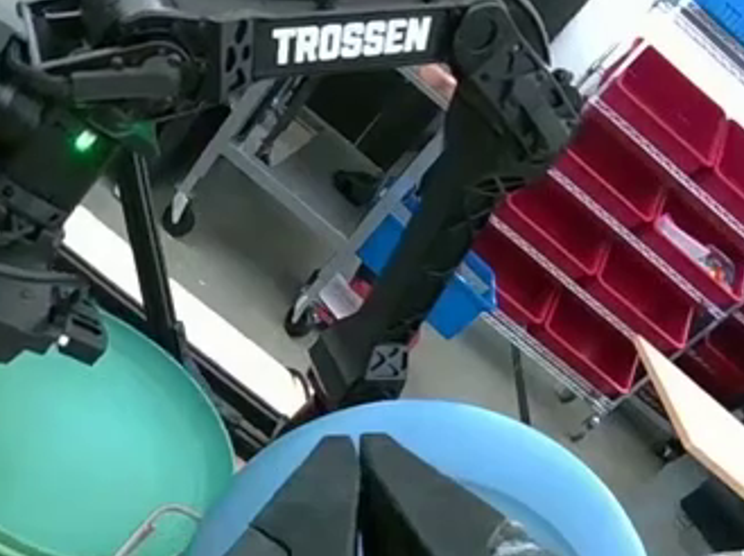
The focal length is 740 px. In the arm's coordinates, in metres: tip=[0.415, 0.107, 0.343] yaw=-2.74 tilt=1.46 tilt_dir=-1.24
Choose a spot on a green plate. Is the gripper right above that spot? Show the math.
Green plate: pixel (50, 444)
Going straight down, the gripper lands: below the picture
Offset right in the picture ≈ 0.000 m
Offset up in the picture ≈ 0.331 m
Picture right, in the arm's axes = (cos(yaw), sin(yaw)) = (cos(-2.74), sin(-2.74)) = (-0.920, -0.391)
Picture up, in the arm's axes = (-sin(yaw), cos(yaw)) = (0.391, -0.920)
Move = offset right · picture right + offset up · picture up = 0.000 · (-0.920, -0.391) + 0.331 · (0.391, -0.920) = (0.129, -0.305) m
Target = tip + move = (0.415, 0.107) + (0.129, -0.305) = (0.544, -0.198) m
Length of the move = √(0.129² + (-0.305)²) = 0.331 m
Lined up (within 0.02 m)? 0.331 ≥ 0.02, so no
